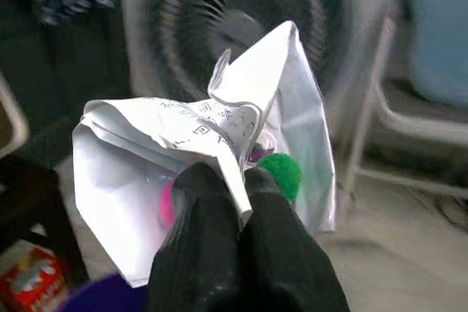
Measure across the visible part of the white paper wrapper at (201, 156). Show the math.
Real size: about 9.0 cm
Edge pixels: (76, 193), (325, 121)
Apparent size = sqrt((325 - 76)^2 + (193 - 121)^2) = 259 px
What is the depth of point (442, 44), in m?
0.900
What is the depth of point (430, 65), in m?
0.911
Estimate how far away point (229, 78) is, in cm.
11.6
